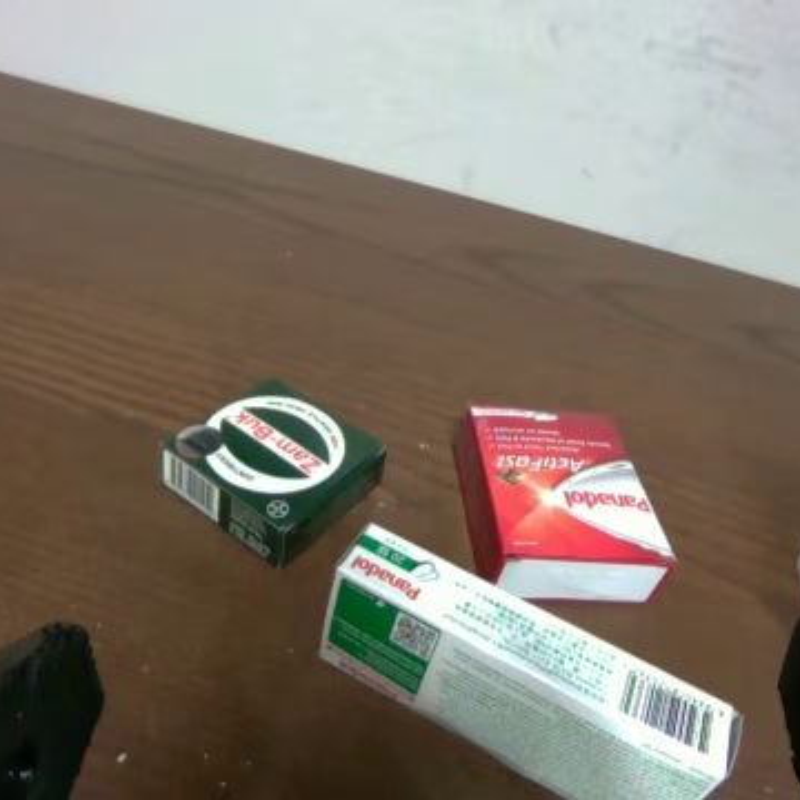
The distance between the lens and the red box at (563, 523) is 281 millimeters.
The distance from the long white-and-green box at (592, 723) to the red box at (563, 523) is 92 millimeters.
The width of the green square box at (272, 465) is 67 millimeters.
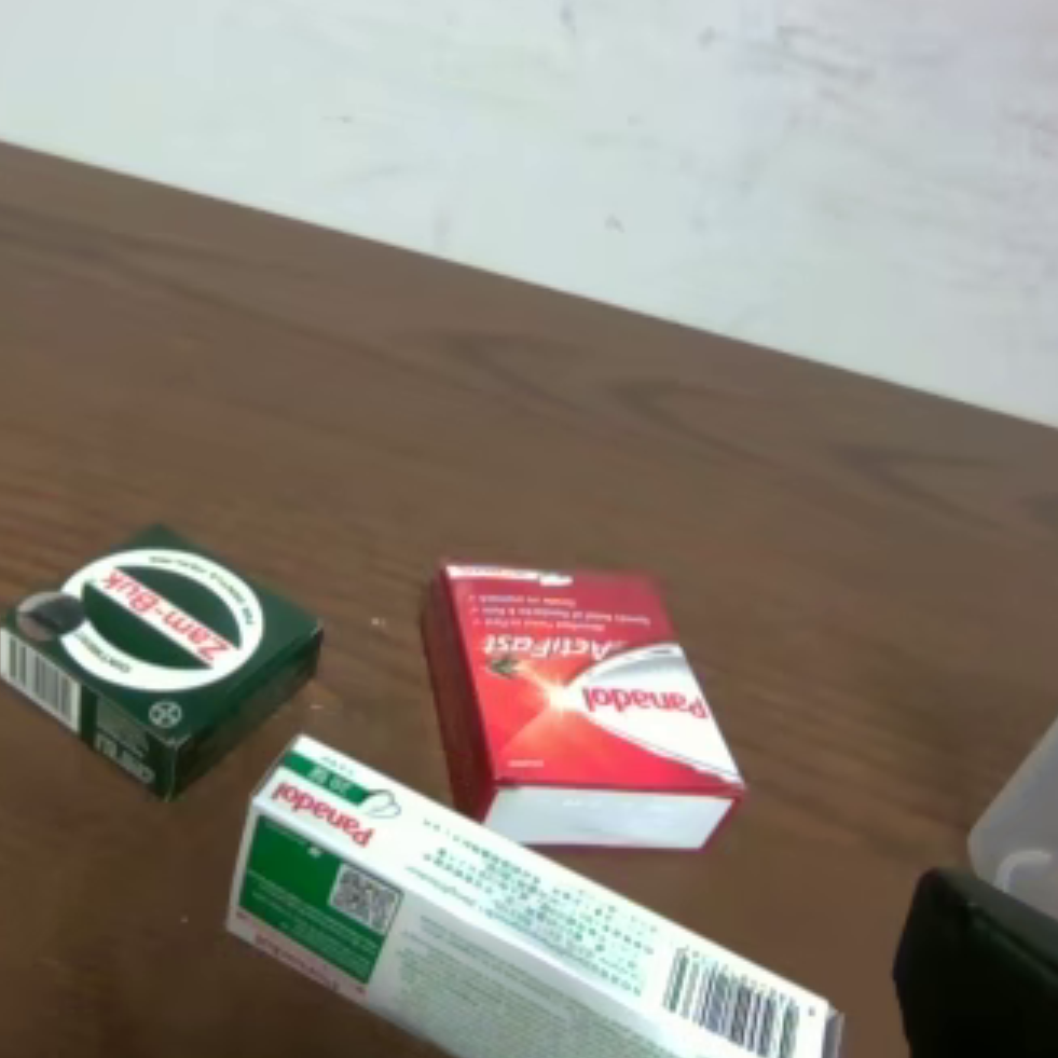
The distance between the lens and the long white-and-green box at (603, 1011) is 200 millimeters.
The distance from the red box at (580, 732) to the green square box at (156, 651) is 115 millimeters.
